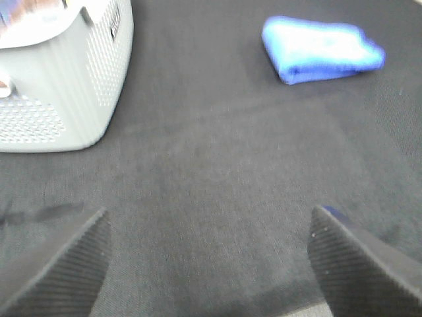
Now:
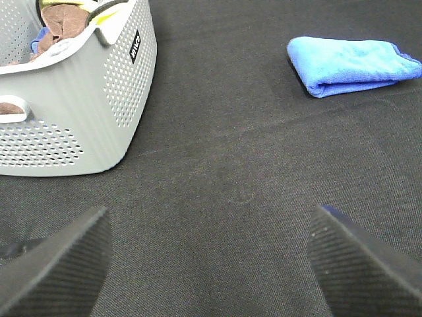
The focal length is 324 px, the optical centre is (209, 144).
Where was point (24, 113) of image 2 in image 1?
[8, 89]
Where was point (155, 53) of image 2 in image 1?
[132, 31]
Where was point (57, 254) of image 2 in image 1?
on the gripper
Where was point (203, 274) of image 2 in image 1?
[182, 243]
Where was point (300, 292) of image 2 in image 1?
[268, 257]
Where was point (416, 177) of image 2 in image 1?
[371, 159]
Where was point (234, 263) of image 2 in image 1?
[211, 233]
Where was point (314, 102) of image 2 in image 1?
[285, 87]
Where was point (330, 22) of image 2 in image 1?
[302, 10]
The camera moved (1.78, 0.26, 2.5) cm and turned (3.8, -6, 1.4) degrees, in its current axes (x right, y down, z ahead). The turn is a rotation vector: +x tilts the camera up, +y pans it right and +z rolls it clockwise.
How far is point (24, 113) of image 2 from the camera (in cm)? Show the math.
Match in image 1: (8, 89)
Lens distortion: small
Corrected for the turn = (8, 89) rotated by (-3.8, 6, -1.4) degrees = (53, 118)
Parallax in x = 53 − 24 = 29 px
Pixels from centre = 53 − 209 = -156 px
Depth = (focal length × move right − pixels from centre × move ahead) / parallax = (324 × 1.78 − (-156) × 2.5) / 29 = (576.72 − (-390)) / 29 = 966.72 / 29 = 33.3 cm
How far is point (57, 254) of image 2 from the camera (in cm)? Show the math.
Match in image 1: it moves with the camera, so can't triangulate
Estimated depth ≈ 8.4 cm
